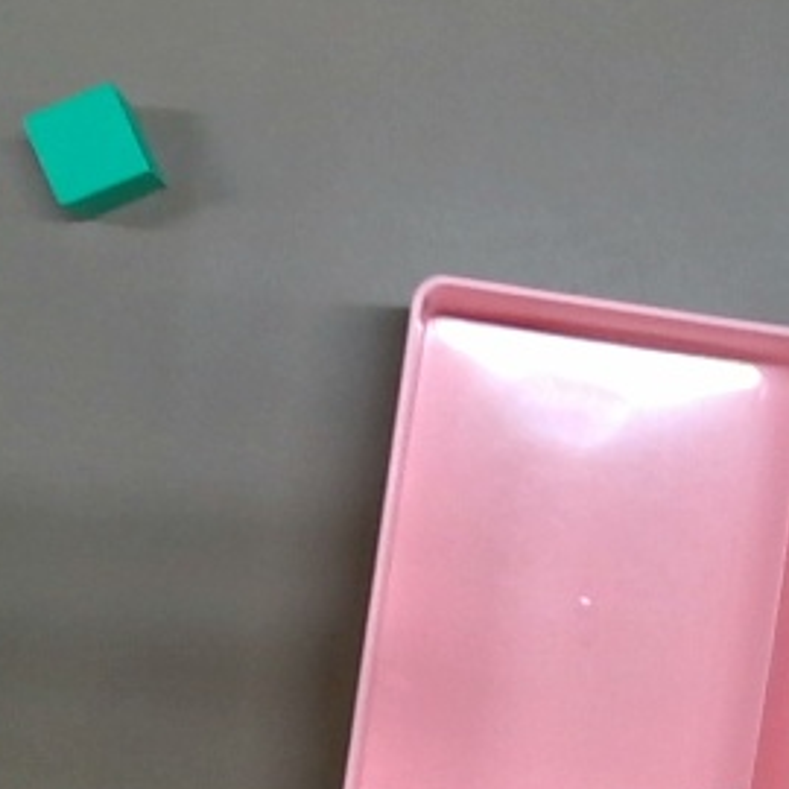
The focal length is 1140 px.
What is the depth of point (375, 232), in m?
0.62
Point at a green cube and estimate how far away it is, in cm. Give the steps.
Location: (89, 144)
Endpoints: (68, 97), (115, 207)
Size in the image = √((115 - 68)² + (207 - 97)²) = 120 px
True size ≈ 5.9 cm
Distance from the camera = focal length · true size / size in the image = 1140 · 5.9 / 120 = 56.0 cm
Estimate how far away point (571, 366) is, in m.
0.62
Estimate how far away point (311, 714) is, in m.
0.62
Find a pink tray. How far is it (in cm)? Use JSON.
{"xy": [641, 495], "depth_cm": 62.7}
